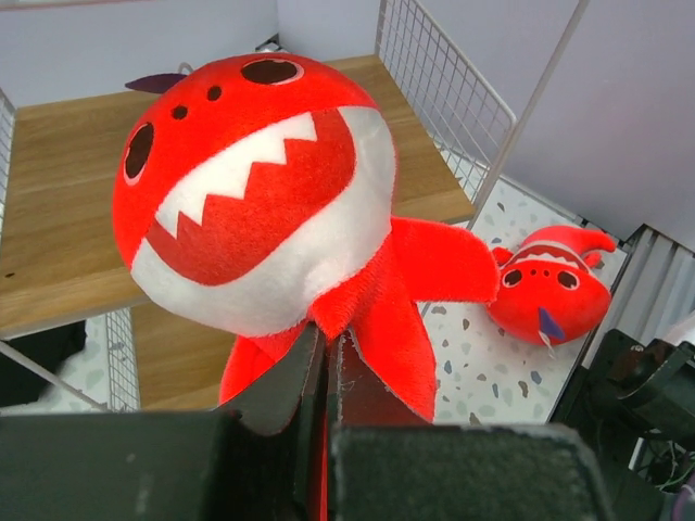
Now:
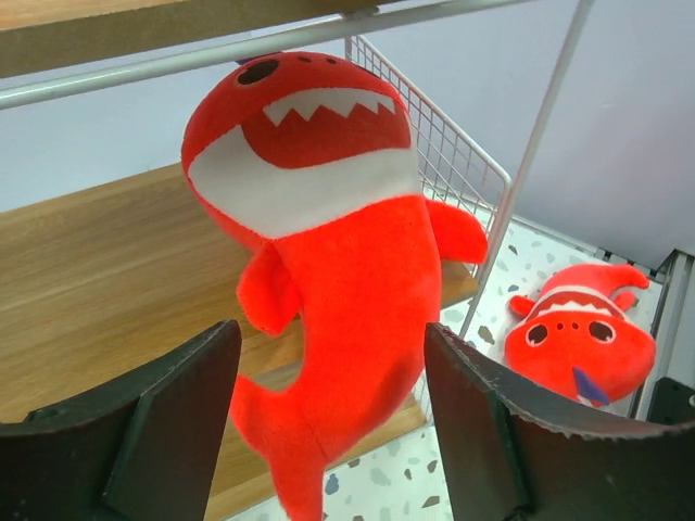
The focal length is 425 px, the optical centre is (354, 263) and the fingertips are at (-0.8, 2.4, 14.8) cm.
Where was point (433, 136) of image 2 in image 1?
[455, 79]
